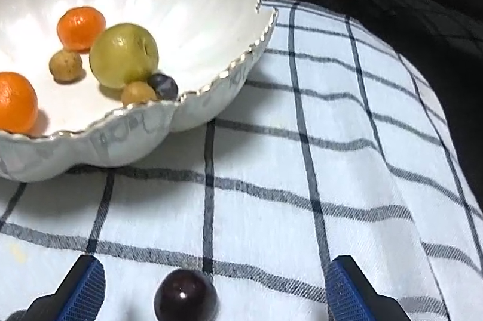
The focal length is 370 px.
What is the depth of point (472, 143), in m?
0.364
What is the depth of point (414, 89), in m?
0.274
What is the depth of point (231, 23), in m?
0.272
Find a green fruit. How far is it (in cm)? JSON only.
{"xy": [125, 55], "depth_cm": 22.7}
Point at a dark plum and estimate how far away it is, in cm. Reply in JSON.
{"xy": [185, 301], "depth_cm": 13.5}
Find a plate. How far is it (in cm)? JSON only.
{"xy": [211, 28], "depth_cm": 29.0}
